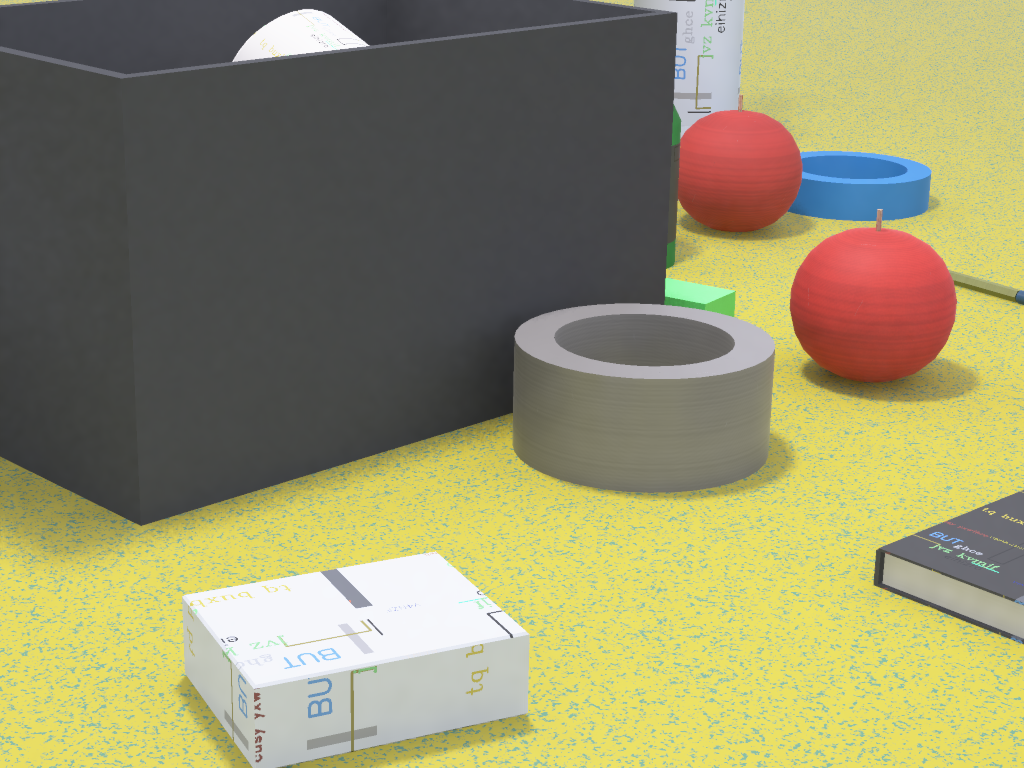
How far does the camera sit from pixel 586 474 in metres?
0.783

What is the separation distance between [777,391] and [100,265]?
33.7 centimetres

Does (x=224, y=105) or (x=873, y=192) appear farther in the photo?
(x=873, y=192)

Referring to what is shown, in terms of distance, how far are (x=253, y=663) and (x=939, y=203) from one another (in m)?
0.837

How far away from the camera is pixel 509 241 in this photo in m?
0.842

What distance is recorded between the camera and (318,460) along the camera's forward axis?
79.2 centimetres

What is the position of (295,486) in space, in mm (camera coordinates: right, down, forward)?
(-87, 41, 778)

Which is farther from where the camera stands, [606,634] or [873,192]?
[873,192]

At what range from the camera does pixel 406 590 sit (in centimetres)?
61.6

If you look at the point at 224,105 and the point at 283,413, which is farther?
the point at 283,413

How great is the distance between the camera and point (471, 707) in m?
0.587

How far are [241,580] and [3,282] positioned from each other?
0.174 m

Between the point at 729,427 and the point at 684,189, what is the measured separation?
1.395 feet

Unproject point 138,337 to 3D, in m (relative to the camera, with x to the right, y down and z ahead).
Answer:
(-0.138, -0.017, 0.714)

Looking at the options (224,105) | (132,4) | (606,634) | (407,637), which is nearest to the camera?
(407,637)

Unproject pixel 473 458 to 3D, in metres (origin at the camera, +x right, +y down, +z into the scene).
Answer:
(-0.016, 0.031, 0.812)

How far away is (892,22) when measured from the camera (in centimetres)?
216.7

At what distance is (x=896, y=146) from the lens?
147.9cm

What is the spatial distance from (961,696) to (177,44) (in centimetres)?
50.8

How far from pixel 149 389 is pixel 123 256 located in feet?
0.171

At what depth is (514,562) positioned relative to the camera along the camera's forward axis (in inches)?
27.93

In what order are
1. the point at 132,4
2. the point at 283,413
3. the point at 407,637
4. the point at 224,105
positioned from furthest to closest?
the point at 132,4 → the point at 283,413 → the point at 224,105 → the point at 407,637

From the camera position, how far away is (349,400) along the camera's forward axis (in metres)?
0.797
